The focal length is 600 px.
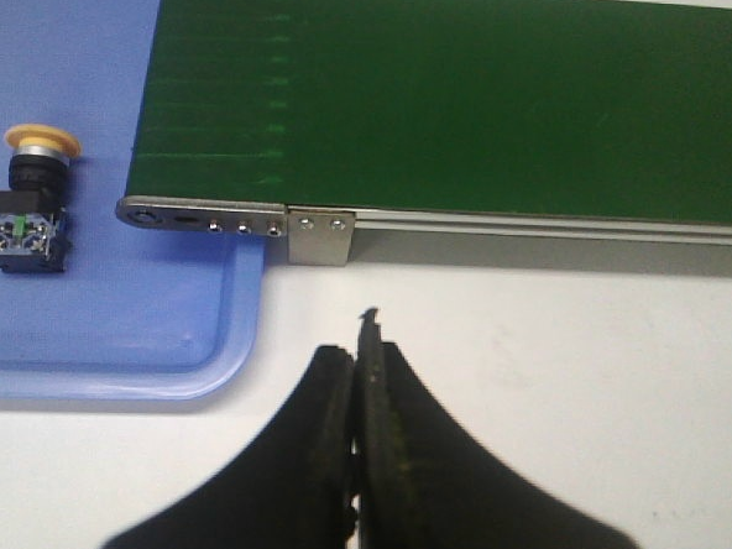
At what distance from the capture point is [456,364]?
0.349 meters

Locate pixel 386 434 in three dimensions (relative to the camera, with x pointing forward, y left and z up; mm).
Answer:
(83, -3, -22)

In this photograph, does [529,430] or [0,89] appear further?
[0,89]

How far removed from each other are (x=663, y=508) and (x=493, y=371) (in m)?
0.110

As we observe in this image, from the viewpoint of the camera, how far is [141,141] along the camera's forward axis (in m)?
0.298

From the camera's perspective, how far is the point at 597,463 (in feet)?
1.109

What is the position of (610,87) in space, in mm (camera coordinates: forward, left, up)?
(336, -135, 104)

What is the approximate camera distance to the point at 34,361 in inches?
12.58

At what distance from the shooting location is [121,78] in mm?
381

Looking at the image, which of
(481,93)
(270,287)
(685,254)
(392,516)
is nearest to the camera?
(392,516)

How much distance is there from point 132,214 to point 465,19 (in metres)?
0.214

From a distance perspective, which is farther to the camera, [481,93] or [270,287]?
[270,287]

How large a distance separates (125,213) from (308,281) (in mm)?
110

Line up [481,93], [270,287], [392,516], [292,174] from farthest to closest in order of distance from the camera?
[270,287] > [481,93] > [292,174] > [392,516]

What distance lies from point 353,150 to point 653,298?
20.9 centimetres

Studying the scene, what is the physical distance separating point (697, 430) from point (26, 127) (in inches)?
16.02

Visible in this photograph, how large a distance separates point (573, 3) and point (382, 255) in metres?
0.187

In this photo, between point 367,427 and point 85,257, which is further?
point 85,257

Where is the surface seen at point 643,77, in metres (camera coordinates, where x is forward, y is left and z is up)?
(0.341, -0.156, 0.111)

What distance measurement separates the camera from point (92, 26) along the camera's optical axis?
39.4cm

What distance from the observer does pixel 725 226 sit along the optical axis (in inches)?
12.43

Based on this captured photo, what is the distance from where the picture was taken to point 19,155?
32.6 centimetres

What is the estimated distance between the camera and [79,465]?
0.305 metres
